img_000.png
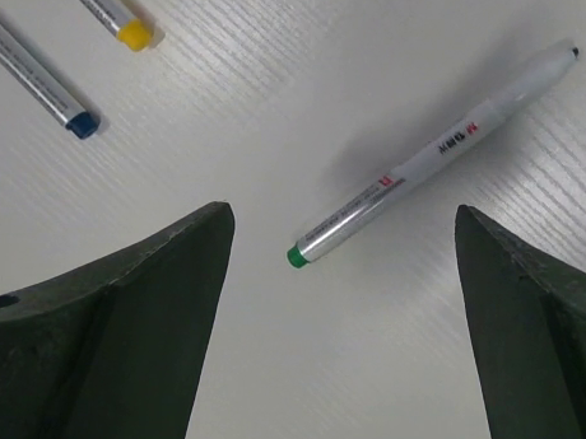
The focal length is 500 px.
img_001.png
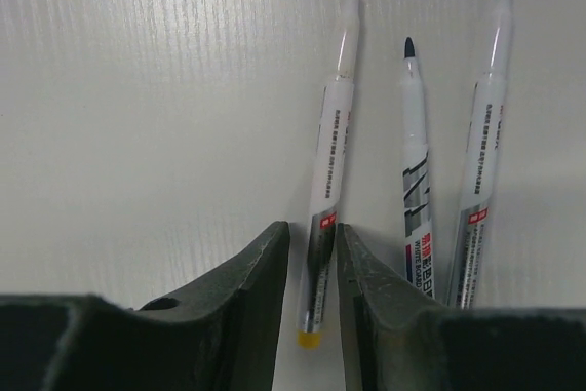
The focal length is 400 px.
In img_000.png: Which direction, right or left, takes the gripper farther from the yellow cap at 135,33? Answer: right
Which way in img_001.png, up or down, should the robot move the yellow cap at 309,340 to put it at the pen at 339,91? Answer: up
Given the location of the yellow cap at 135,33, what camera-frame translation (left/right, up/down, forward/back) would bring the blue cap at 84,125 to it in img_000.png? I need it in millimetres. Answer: right 29, up 32 and back 19
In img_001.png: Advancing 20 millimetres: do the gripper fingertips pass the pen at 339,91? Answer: no
